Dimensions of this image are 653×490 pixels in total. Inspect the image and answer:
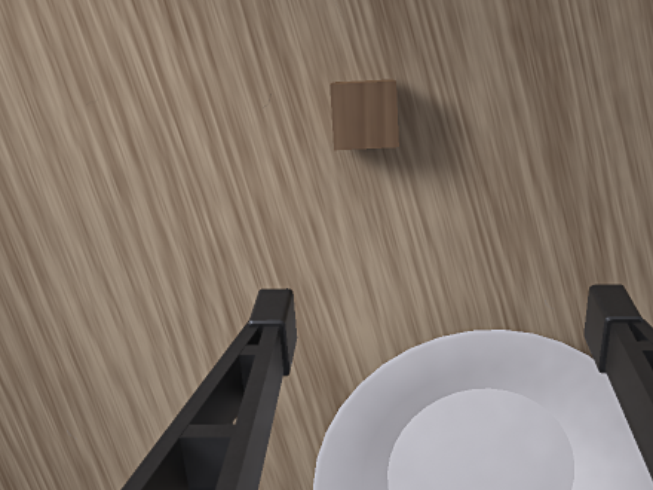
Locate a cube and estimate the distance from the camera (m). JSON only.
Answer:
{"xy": [364, 115], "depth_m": 0.316}

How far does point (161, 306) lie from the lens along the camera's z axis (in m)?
0.375

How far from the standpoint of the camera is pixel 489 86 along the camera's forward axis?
0.338 meters

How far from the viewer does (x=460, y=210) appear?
35.4cm

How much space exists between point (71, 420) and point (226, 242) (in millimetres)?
130

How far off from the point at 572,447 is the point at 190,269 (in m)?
0.224

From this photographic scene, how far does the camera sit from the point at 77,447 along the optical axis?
0.398 metres

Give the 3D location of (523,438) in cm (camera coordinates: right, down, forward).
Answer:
(10.6, 10.4, 38.1)

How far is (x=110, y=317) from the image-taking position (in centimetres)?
37.8

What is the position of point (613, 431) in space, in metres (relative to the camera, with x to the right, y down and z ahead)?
(0.151, 0.098, 0.366)

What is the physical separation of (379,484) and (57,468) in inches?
6.85

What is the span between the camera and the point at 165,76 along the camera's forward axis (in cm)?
34.5

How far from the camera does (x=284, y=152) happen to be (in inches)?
13.83

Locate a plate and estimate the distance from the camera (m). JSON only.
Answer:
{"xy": [483, 464], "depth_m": 0.385}

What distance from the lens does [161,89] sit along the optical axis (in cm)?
34.7
